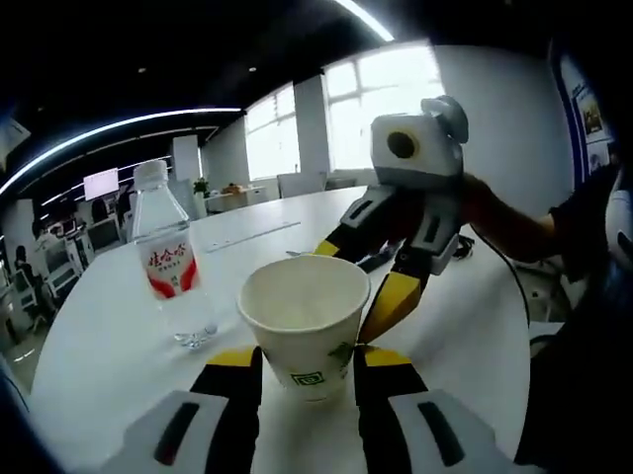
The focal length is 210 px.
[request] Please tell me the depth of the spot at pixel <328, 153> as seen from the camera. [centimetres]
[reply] Roughly 282 cm from the viewpoint.
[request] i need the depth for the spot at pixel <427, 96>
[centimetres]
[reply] Estimated at 159 cm.
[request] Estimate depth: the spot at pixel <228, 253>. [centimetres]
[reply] Depth: 41 cm.
